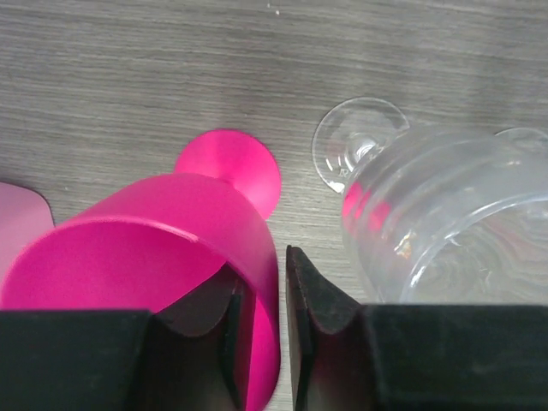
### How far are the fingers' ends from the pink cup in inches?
2.4

